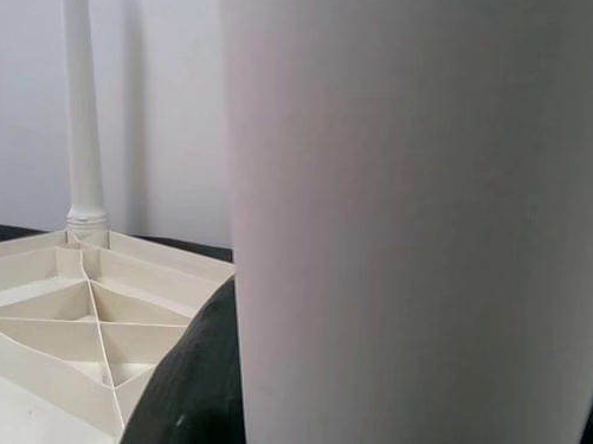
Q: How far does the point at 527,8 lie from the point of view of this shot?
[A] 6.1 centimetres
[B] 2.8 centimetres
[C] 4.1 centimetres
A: [C]
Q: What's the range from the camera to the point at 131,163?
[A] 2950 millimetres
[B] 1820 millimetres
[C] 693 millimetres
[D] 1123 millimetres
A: [C]
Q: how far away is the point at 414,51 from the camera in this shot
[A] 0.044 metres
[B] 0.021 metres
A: [A]
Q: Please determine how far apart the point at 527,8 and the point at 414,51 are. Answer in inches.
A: 0.4 inches.
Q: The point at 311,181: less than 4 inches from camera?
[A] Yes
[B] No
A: [A]
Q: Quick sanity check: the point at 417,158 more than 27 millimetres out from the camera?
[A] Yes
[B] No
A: [A]
